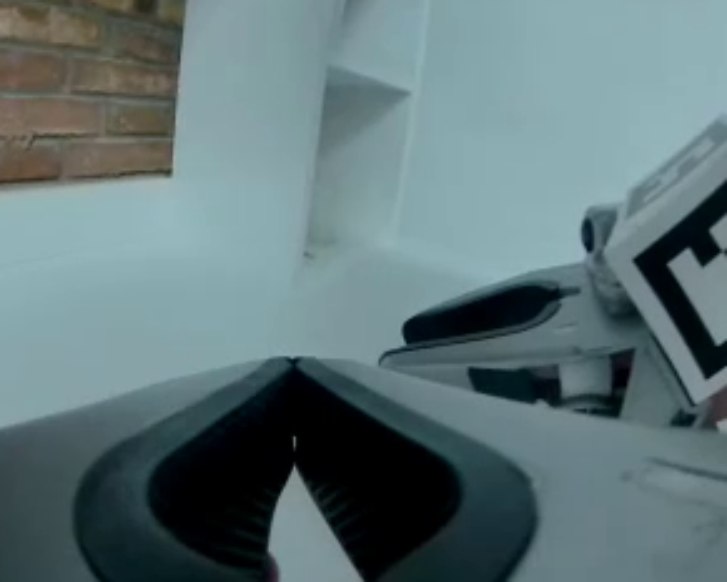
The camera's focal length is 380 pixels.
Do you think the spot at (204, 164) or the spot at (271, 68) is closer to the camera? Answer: spot at (271, 68)
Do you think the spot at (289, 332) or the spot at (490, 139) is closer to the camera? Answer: spot at (289, 332)
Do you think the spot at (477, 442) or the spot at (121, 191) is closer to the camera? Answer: spot at (477, 442)
